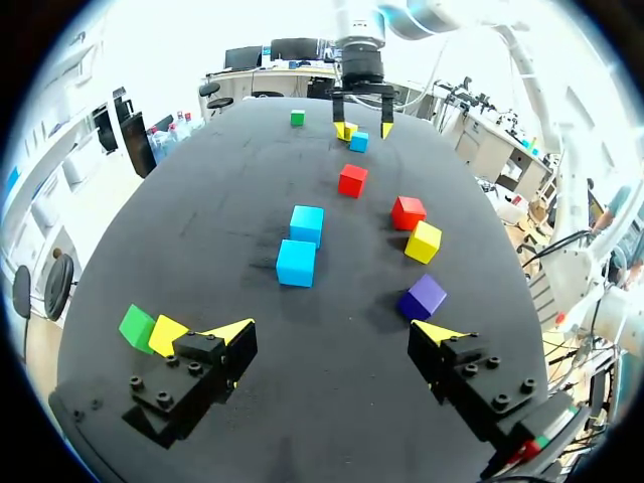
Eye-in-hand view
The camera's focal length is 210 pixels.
<question>Does nudging the yellow cube at pixel <424, 244> on its left side, as the camera sees it, move it closer or farther, relative to the blue cube at pixel <296, 259>?</question>
<answer>farther</answer>
<question>If a zoomed-in crop is centered on the blue cube at pixel <296, 259> and I want it on the yellow cube at pixel <424, 244> instead, which way do I slide the crop, right or left?</question>
<answer>right</answer>
<question>Does a rightward nudge carry the purple cube at pixel <421, 301> toward the centre or away from the centre of the image?</question>
<answer>away from the centre</answer>
